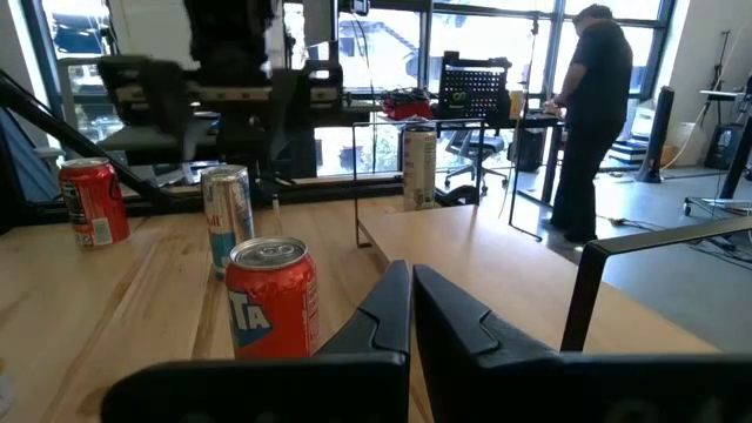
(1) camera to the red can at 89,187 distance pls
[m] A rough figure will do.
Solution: 0.51 metres.
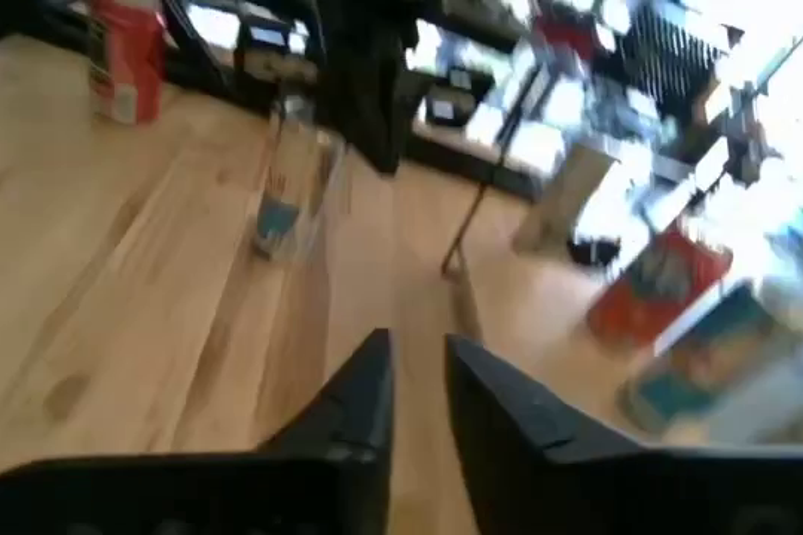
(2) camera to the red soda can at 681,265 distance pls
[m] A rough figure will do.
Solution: 0.38 metres.
